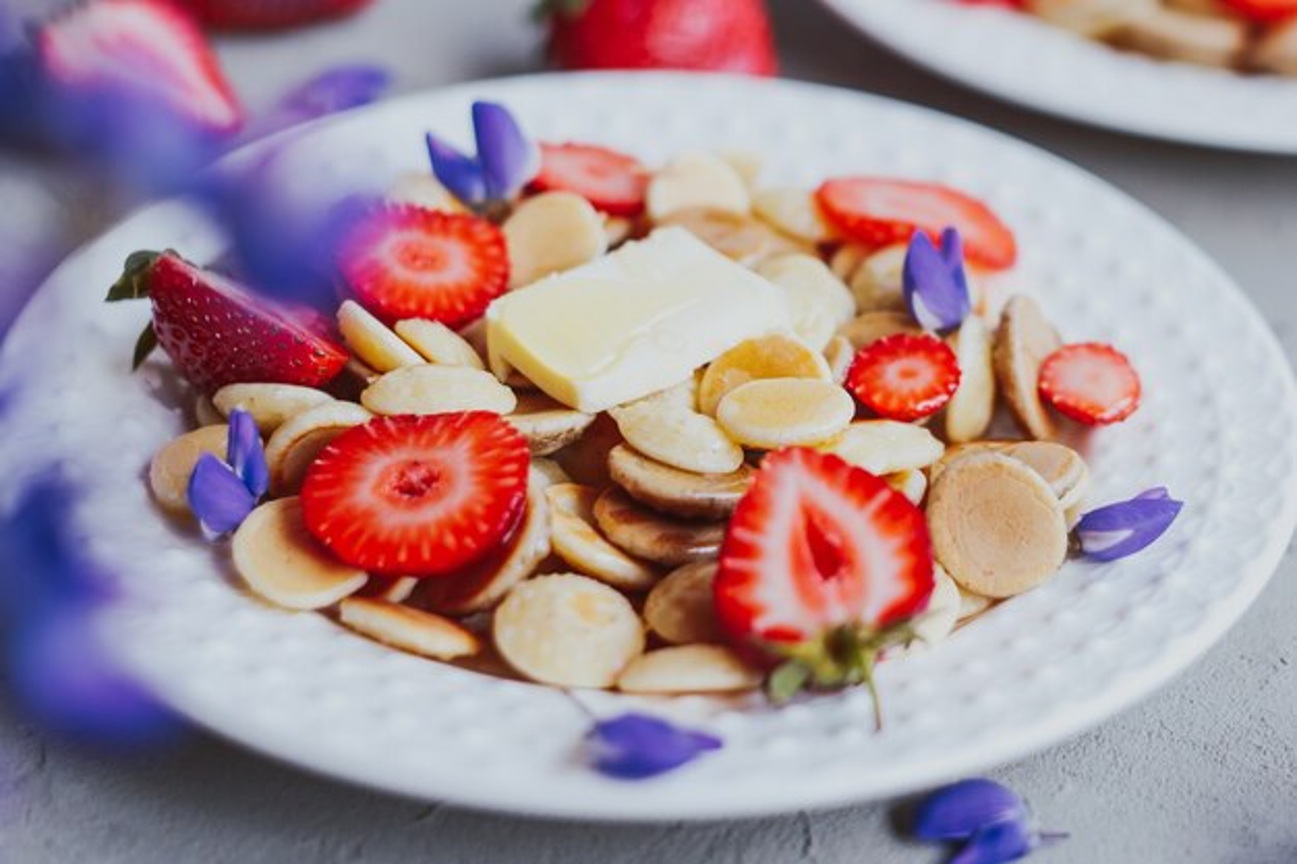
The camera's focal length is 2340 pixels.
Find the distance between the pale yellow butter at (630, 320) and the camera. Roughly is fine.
Its depth is about 36 cm.

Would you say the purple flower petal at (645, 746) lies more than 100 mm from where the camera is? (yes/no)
yes

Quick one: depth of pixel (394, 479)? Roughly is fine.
Depth: 32 cm.

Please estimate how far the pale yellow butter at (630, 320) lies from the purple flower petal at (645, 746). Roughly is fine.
Approximately 9 cm.

